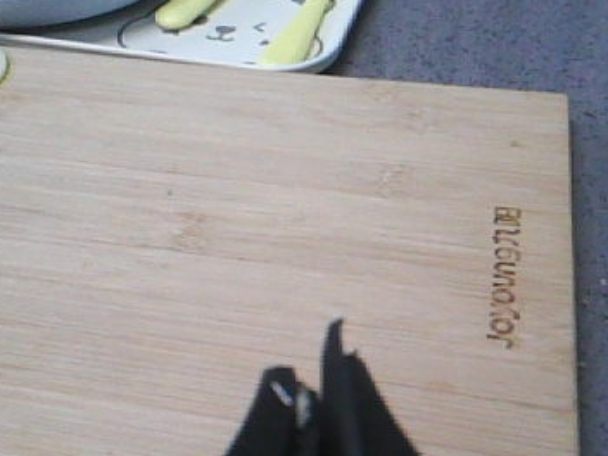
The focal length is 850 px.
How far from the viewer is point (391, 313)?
29.1 cm

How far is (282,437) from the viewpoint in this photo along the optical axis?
0.09 m

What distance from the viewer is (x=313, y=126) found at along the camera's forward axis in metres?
0.37

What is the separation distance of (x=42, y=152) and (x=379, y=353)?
6.90 inches

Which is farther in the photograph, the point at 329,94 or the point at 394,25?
the point at 394,25

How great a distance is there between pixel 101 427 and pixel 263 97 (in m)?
0.18

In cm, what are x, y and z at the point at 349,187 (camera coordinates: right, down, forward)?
(1.8, -1.6, 34.1)

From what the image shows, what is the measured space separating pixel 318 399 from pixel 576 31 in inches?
16.02

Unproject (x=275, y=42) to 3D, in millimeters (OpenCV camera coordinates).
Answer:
(-15, -98, 443)

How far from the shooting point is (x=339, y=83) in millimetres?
396

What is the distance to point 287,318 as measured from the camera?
29.0 cm

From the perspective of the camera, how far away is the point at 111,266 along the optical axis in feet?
1.02

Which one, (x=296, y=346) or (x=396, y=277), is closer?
(x=296, y=346)

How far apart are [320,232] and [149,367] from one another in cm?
8.4

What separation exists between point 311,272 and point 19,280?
105 mm

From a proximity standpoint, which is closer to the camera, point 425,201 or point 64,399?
point 64,399

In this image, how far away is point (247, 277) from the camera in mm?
305

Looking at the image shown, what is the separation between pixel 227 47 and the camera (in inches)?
17.73

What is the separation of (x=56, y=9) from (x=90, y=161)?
0.12 metres

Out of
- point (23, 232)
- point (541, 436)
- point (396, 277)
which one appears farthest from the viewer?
point (23, 232)

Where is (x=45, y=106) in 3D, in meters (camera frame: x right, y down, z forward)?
(-0.118, -0.056, 0.388)

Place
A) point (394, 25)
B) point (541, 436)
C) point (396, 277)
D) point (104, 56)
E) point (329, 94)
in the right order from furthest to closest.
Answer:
point (394, 25) → point (104, 56) → point (329, 94) → point (396, 277) → point (541, 436)

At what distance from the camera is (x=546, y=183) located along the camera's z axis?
33.9 cm
